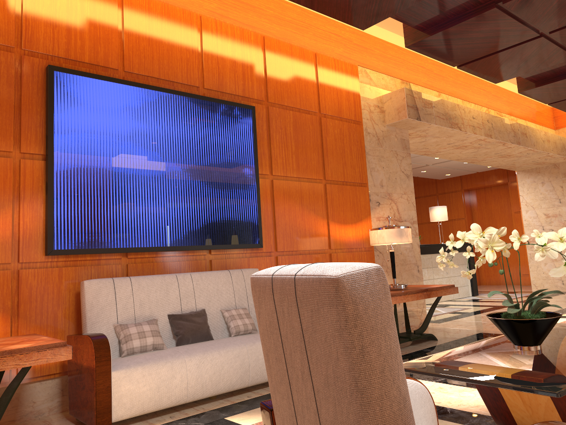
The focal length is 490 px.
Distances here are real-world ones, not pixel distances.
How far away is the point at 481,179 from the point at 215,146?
10.6 m

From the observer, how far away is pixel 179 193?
4.33 meters

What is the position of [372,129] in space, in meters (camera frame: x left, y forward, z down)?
(-1.18, 6.47, -0.83)

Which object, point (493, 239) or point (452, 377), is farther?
point (493, 239)

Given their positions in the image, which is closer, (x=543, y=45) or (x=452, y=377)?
(x=452, y=377)

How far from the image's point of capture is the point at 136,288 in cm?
373

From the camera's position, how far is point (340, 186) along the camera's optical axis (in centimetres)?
583

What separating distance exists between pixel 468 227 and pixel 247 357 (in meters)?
11.4

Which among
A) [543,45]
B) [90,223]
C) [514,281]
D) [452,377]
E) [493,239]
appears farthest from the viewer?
[514,281]

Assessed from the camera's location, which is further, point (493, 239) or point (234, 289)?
point (234, 289)

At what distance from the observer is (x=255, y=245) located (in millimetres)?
4793

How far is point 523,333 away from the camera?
227cm

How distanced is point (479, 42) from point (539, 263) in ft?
23.6

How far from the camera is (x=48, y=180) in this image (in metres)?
3.63

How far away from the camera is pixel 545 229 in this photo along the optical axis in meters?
10.9

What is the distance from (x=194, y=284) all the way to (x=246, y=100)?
2041 mm

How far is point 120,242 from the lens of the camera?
3.92 m

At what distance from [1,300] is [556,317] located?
3380 mm

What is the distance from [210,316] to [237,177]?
4.57ft

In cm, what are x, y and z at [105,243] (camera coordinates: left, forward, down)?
(139, 384, 39)

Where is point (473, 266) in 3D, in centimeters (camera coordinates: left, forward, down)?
(-412, 1061, 159)

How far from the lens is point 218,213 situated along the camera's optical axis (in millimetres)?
4573

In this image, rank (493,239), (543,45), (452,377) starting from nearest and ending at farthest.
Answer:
(452,377)
(493,239)
(543,45)
